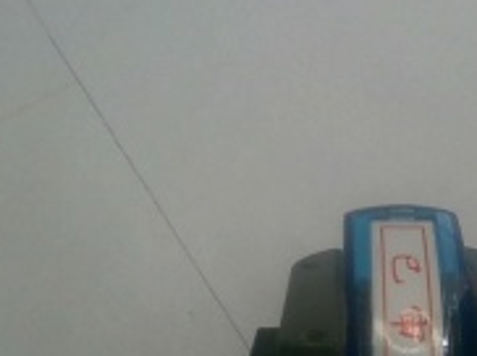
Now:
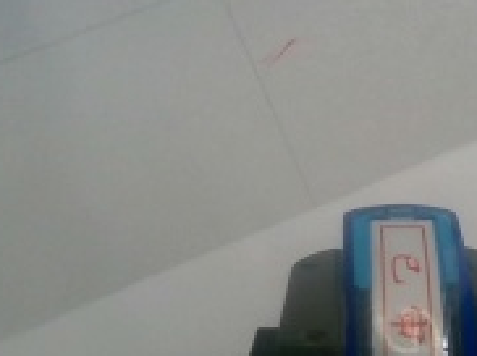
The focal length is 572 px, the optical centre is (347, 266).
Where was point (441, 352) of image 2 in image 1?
moved
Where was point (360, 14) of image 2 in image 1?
out of view
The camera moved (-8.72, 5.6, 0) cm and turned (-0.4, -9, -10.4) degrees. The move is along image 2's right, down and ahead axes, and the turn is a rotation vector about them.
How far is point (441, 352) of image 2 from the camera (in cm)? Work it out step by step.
Same point in image 1: it moved, so can't triangulate
Depth: about 7.3 cm
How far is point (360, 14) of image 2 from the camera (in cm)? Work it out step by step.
Same point in image 1: out of view, so can't triangulate
Depth: about 18.1 cm
